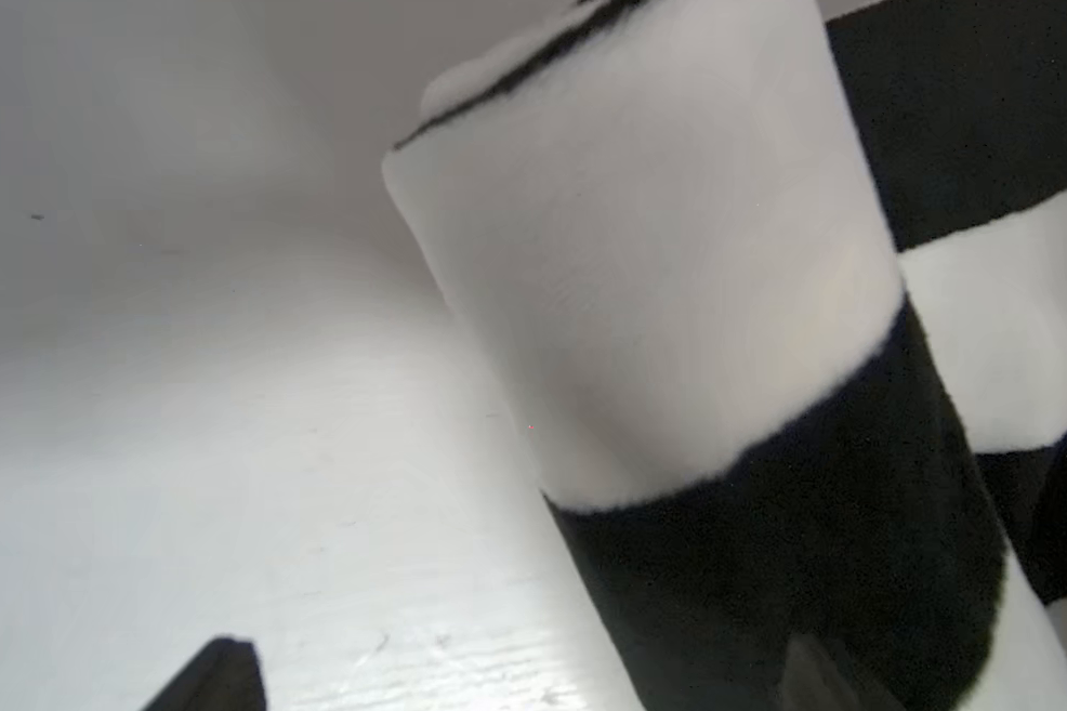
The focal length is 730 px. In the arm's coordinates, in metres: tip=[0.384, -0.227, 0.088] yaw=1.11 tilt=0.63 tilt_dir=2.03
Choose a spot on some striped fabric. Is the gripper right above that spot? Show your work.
Striped fabric: at (884, 290)
Spot straight below the gripper: (400, 503)
Offset right in the image ≈ 0.060 m
Offset up in the image ≈ 0.046 m
Image right, in the arm's axes = (cos(yaw), sin(yaw)) = (cos(1.11), sin(1.11)) = (0.445, 0.896)
Image up, in the arm's axes = (-sin(yaw), cos(yaw)) = (-0.896, 0.445)
Move = offset right × image right + offset up × image up = 0.060 × (0.445, 0.896) + 0.046 × (-0.896, 0.445) = (-0.015, 0.074) m
New position = tip + move = (0.384, -0.227) + (-0.015, 0.074) = (0.369, -0.153) m
Length of the move = √((-0.015)² + 0.074²) = 0.076 m
Lined up (within 0.02 m)? 0.076 ≥ 0.02, so no
